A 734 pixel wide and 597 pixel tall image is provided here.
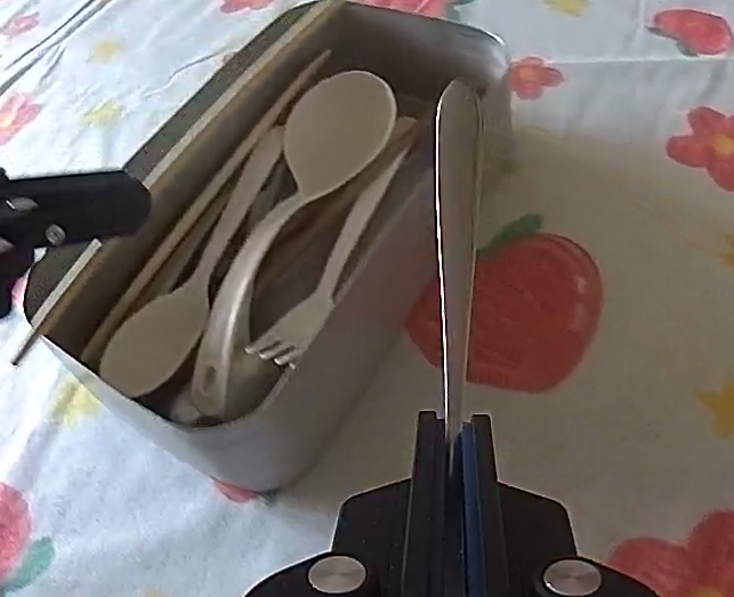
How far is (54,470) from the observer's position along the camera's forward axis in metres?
0.264

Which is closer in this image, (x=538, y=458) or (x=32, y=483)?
(x=538, y=458)

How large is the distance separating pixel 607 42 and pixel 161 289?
0.881ft

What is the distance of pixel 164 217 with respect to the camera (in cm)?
30.4

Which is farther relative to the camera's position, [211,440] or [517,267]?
[517,267]

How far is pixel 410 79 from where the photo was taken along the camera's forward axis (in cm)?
33.3

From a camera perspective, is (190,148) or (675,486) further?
(190,148)

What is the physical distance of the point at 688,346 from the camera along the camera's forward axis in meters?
0.246

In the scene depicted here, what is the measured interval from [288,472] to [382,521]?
143 mm

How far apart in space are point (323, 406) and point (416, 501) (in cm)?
13.9

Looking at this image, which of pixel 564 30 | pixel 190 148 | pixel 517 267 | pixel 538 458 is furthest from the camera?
pixel 564 30

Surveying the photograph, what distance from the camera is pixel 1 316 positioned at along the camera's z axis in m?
0.155

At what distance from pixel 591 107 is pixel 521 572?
0.290m

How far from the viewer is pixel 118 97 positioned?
402mm

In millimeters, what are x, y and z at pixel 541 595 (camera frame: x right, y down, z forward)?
(20, 35, 76)

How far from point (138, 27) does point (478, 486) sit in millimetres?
446

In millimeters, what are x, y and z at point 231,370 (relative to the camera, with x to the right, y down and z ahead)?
(-49, 26, 250)

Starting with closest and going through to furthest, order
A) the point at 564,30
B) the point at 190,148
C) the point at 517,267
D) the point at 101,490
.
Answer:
1. the point at 101,490
2. the point at 517,267
3. the point at 190,148
4. the point at 564,30

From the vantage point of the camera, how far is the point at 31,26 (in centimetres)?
49.1

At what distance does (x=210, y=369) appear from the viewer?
253 millimetres

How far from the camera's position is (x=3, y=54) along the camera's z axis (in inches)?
18.69

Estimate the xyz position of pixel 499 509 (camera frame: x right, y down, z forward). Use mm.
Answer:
(18, 30, 96)

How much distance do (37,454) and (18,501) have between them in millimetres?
22
